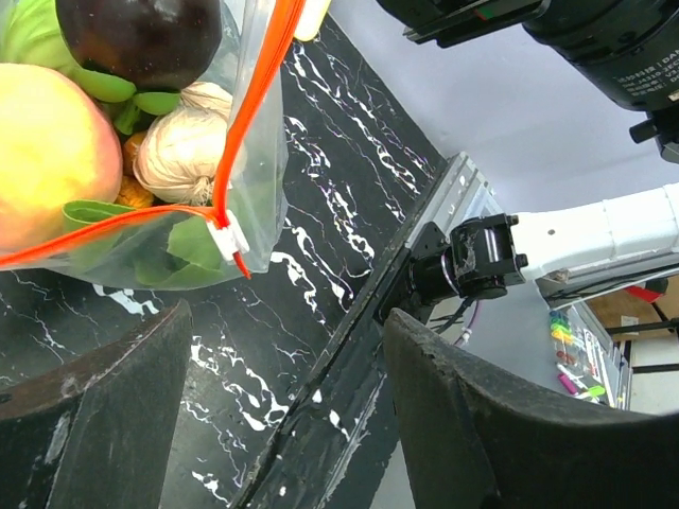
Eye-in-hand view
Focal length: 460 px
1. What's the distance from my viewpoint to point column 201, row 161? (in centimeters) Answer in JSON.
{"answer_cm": 19.4}
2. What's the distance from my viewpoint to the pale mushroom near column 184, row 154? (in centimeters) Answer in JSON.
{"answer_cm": 19.2}
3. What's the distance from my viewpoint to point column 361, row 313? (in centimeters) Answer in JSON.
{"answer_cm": 53.9}
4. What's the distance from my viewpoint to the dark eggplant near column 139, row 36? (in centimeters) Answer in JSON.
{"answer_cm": 16.7}
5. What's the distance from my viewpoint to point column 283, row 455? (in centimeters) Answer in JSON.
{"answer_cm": 42.2}
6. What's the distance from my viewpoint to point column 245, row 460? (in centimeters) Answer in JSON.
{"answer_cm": 39.4}
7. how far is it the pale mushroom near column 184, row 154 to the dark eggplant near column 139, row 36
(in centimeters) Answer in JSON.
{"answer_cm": 4.8}
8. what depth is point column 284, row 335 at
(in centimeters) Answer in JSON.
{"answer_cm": 46.1}
